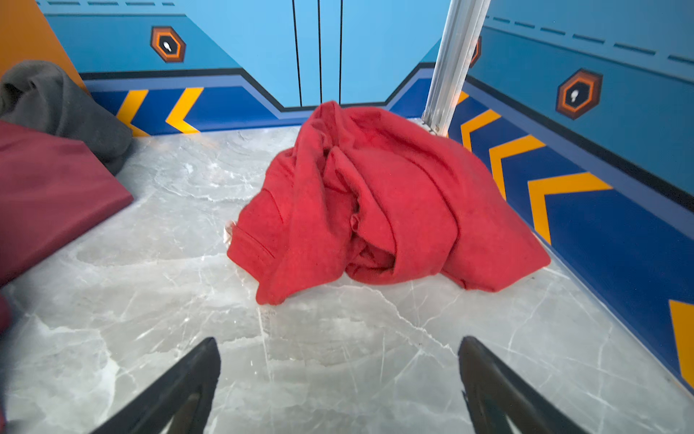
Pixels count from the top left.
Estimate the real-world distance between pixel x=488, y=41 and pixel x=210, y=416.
~523 millimeters

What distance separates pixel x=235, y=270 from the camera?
~222 millimeters

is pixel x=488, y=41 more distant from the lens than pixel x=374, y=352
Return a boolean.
true

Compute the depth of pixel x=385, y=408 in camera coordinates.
~154 millimeters

